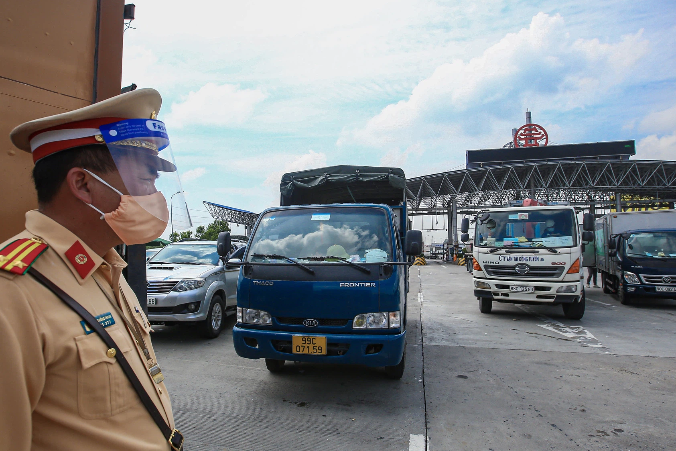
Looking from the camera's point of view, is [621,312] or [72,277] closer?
[72,277]

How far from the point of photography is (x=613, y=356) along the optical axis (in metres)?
5.71

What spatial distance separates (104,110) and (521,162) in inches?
1516

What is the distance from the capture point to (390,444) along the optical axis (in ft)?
10.4

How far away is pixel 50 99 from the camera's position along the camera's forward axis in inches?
81.5

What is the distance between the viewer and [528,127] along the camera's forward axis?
3895cm

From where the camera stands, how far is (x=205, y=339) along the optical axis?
6.42 meters

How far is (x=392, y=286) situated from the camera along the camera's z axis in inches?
154

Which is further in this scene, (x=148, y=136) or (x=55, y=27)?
(x=55, y=27)

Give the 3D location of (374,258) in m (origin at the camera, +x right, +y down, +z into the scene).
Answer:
(0.37, 0.34, 4.21)

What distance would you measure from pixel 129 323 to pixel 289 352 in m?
2.81

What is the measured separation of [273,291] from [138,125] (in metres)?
2.88

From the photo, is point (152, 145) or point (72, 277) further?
point (152, 145)

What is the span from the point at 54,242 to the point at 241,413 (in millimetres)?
3126

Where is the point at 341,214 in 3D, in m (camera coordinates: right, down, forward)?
(0.04, -0.12, 4.68)

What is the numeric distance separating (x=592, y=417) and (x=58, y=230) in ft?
14.5

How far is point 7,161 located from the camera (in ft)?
6.17

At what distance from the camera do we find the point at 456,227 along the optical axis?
128 ft

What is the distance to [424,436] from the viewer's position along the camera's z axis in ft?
10.8

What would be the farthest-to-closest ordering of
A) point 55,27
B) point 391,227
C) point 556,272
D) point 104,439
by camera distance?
point 556,272 > point 391,227 > point 55,27 > point 104,439

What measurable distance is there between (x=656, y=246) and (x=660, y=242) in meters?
0.16

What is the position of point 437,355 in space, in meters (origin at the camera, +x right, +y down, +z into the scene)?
(1.39, 1.82, 5.72)

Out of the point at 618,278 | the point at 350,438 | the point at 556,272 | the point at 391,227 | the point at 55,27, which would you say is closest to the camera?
the point at 55,27
